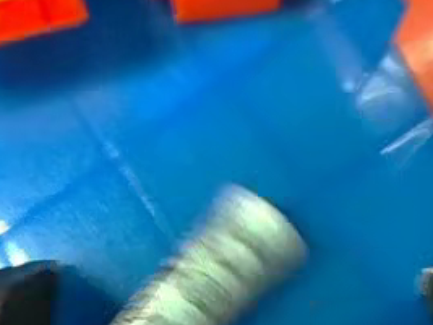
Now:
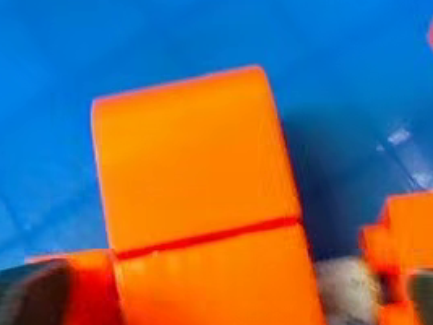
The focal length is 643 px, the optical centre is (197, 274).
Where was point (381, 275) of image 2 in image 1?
out of view
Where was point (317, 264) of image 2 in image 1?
out of view
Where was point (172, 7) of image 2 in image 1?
out of view
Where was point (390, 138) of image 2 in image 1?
out of view
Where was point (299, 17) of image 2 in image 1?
out of view
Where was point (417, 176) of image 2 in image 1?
out of view
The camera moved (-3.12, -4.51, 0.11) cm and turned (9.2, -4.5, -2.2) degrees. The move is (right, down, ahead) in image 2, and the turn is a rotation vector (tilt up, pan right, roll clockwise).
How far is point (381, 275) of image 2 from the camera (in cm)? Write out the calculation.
Match in image 1: out of view, so can't triangulate
Depth by eye ≈ 11.4 cm
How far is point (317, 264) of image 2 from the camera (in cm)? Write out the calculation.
Match in image 1: out of view, so can't triangulate
Depth by eye ≈ 11.8 cm
